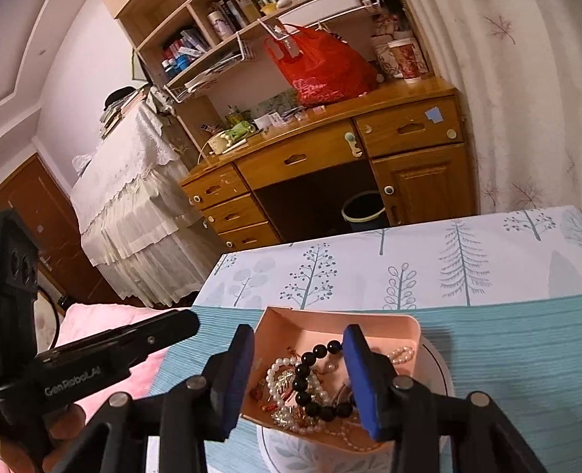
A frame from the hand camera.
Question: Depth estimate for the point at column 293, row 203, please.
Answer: 133.1 cm

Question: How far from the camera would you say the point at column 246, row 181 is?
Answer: 105.5 cm

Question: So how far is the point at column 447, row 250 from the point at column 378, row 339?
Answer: 14.8 cm

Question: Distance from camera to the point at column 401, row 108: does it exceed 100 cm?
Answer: no

